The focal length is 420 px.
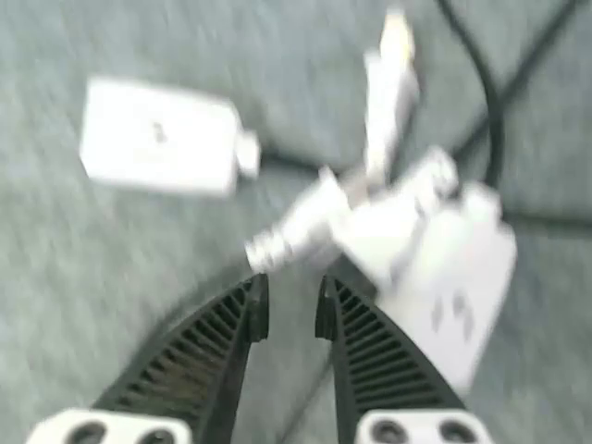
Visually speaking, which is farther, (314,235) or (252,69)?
(252,69)

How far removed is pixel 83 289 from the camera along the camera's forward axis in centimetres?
16.3

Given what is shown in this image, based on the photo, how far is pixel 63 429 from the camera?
0.07 metres

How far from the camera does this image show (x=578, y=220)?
145 mm

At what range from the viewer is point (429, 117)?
0.511ft

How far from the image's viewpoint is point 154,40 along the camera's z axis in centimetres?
17.3

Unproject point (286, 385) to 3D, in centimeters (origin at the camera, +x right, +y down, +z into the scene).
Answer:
(-0.7, 5.8, 14.9)

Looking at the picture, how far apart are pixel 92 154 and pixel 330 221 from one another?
0.281 ft

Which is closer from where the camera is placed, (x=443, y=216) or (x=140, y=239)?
(x=443, y=216)

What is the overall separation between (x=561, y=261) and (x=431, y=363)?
81 mm

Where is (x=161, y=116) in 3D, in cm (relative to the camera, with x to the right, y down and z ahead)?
(-5.0, -3.7, 14.6)

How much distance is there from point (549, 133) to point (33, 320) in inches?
8.16

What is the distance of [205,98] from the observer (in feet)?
0.55

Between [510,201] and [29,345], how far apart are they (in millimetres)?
190

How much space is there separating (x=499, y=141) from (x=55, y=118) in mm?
176

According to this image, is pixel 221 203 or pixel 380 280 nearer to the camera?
pixel 380 280

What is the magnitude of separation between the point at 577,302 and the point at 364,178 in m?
0.08

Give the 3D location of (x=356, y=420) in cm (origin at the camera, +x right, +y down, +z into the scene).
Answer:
(1.0, 3.8, 8.0)

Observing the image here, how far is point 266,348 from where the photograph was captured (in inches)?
5.96

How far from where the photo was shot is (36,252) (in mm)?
167

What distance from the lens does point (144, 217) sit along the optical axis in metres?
0.16
